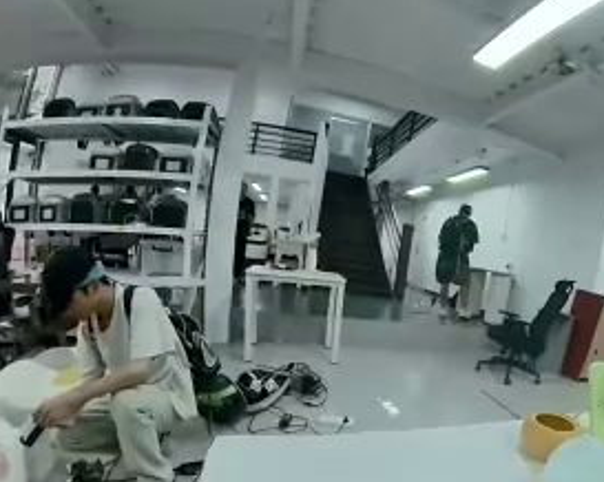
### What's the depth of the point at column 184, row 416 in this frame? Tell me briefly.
It's roughly 4.3 feet from the lens.

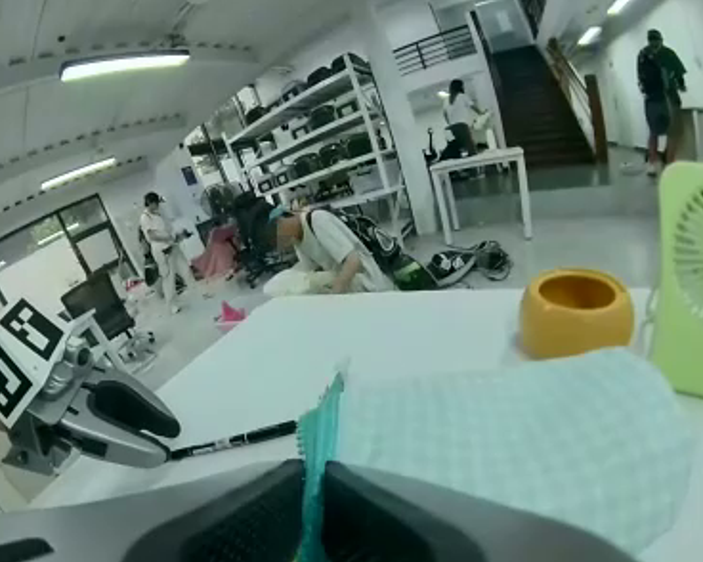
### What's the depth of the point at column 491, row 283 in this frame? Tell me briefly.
It's roughly 6.1 feet from the lens.

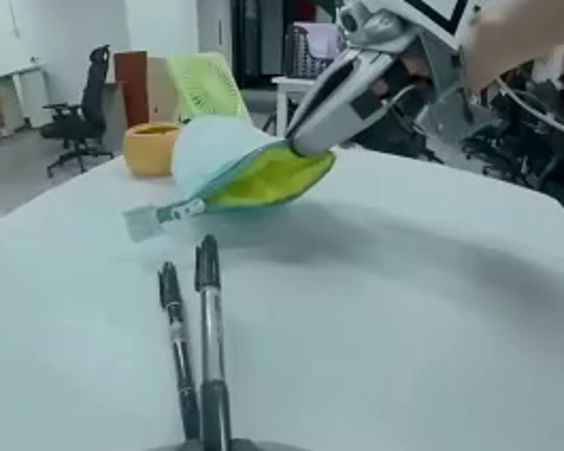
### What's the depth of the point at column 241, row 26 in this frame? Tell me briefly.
It's roughly 16.4 feet from the lens.

